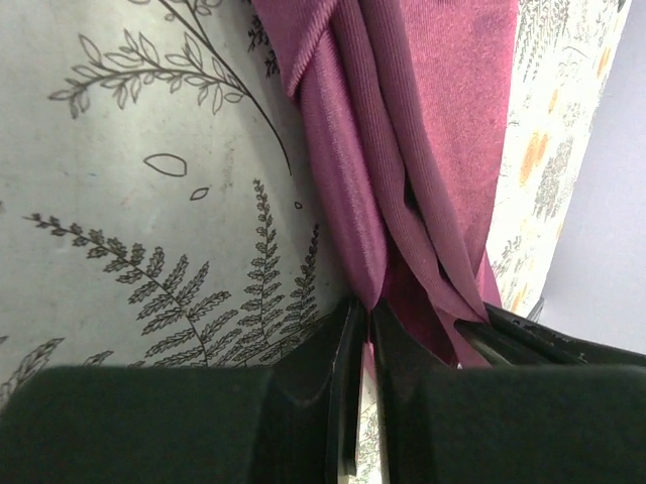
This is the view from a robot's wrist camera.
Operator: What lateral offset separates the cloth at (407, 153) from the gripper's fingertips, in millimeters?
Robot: 12 millimeters right.
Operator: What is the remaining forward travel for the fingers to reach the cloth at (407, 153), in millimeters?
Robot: 14 millimeters.
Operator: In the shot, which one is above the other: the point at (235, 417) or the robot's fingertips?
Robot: The robot's fingertips.
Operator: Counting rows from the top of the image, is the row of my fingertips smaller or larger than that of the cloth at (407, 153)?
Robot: Larger.
